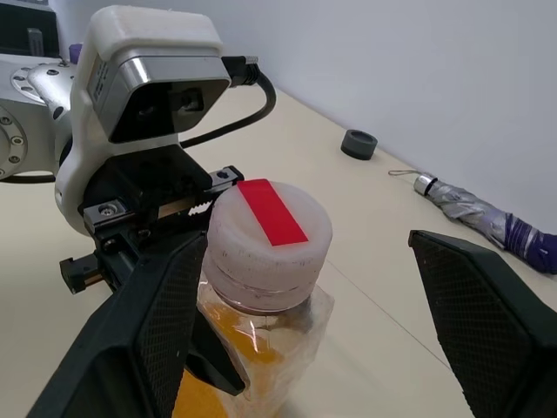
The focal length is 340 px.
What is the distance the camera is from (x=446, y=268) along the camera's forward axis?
0.084 m

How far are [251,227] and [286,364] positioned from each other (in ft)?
0.178

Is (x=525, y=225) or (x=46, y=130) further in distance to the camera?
(x=525, y=225)

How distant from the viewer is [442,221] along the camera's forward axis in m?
0.534

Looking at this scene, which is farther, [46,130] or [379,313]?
[379,313]

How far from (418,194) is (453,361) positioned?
0.556 meters

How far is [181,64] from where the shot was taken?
116 mm

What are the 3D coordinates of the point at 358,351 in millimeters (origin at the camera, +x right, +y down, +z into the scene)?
(73, 124, 296)

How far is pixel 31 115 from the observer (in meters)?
0.184

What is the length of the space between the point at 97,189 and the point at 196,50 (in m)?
0.077

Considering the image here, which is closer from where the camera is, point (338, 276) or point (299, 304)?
point (299, 304)

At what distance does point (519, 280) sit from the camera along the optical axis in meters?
0.069

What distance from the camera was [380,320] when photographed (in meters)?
0.332

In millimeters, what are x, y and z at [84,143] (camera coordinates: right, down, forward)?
(-79, -27, 142)

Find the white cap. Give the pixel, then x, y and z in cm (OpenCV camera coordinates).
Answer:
(271, 269), at (-0.1, 1.8, 10.0)

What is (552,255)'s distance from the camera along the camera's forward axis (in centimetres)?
46.3

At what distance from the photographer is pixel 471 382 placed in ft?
0.239

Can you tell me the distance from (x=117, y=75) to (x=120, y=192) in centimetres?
5.4
